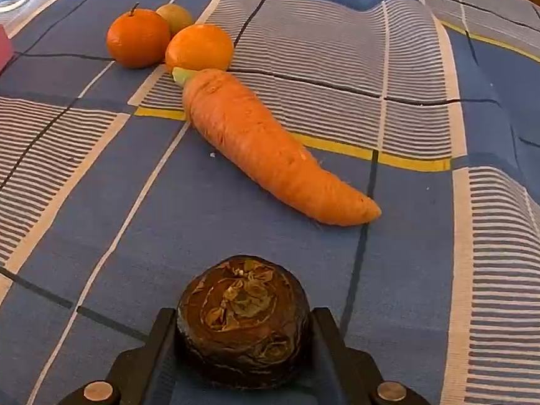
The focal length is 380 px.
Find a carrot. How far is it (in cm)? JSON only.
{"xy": [270, 150], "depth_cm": 14.9}
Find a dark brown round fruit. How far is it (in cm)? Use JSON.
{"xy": [244, 318], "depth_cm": 10.6}
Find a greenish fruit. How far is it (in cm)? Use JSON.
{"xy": [175, 16], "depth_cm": 22.5}
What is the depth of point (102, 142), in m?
0.185
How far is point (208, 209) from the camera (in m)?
0.156
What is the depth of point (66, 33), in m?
0.261
